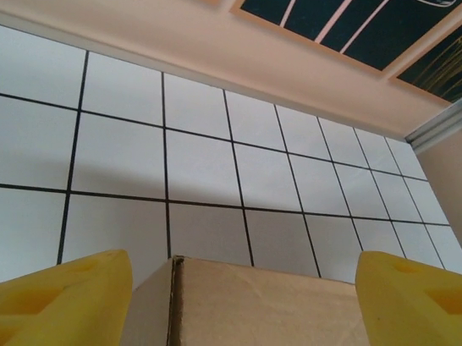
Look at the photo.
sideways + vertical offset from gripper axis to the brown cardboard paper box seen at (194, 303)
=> Left by 2.4 cm; down by 7.0 cm.
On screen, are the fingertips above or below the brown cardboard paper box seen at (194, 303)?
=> Above.
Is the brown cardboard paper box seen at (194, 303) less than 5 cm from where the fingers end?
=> No.
